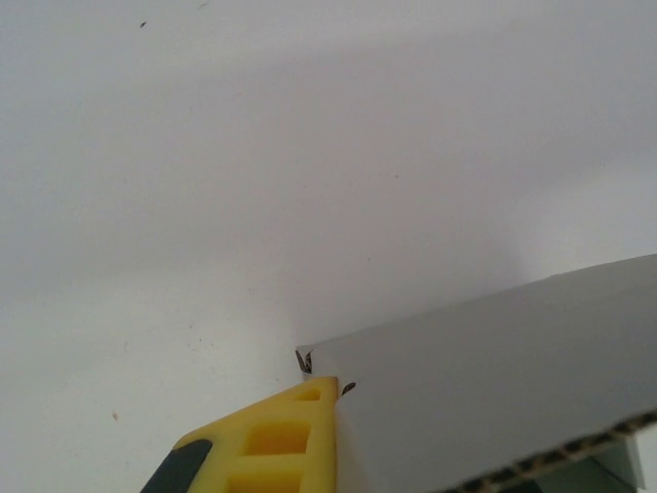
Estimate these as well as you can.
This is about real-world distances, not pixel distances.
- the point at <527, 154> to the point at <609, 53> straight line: 5.1 in
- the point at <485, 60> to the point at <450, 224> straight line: 5.6 in
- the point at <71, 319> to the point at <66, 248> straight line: 1.7 in
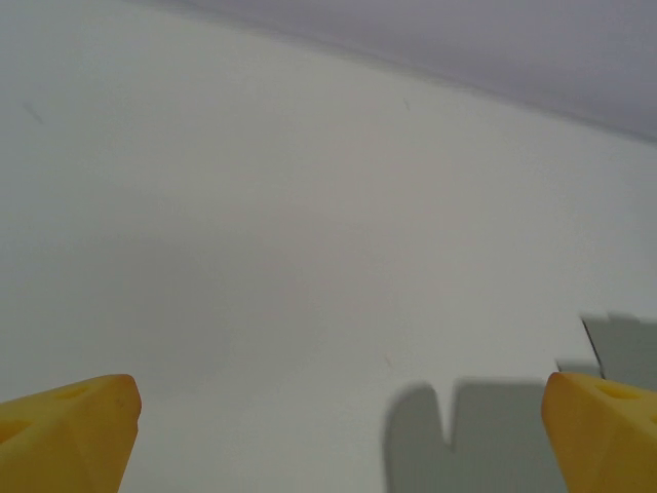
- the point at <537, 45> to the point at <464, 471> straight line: 17.5 in
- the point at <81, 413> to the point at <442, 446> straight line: 8.2 in
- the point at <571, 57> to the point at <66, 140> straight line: 20.4 in
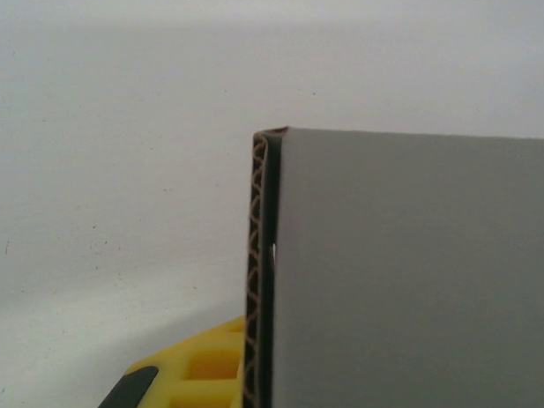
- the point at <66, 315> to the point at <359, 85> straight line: 9.4 in
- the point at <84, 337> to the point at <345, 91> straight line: 8.8 in
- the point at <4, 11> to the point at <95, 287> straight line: 6.1 in
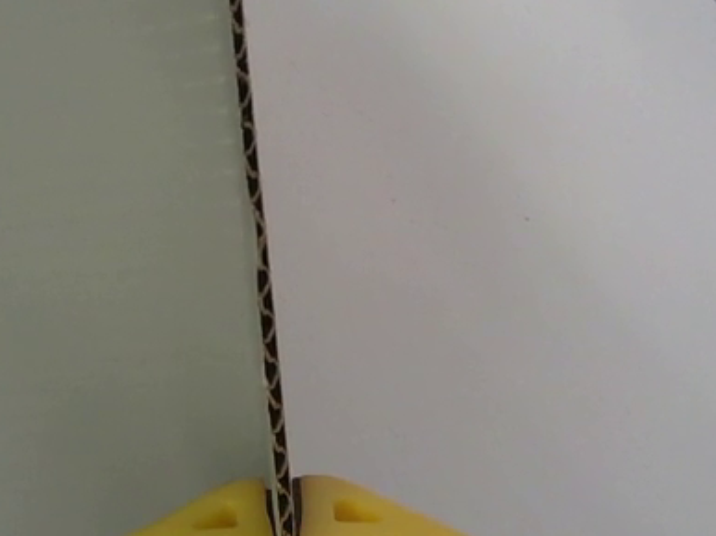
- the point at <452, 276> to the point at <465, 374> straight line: 1.5 in
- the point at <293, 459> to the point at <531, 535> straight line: 3.4 in
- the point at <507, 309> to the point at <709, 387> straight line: 3.5 in
